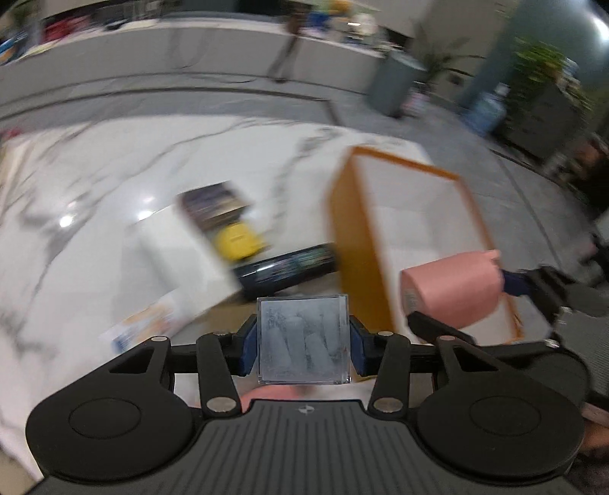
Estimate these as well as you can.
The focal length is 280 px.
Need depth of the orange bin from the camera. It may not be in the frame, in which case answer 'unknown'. Roughly 19.2 inches.
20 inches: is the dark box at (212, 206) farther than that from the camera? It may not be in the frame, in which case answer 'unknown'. No
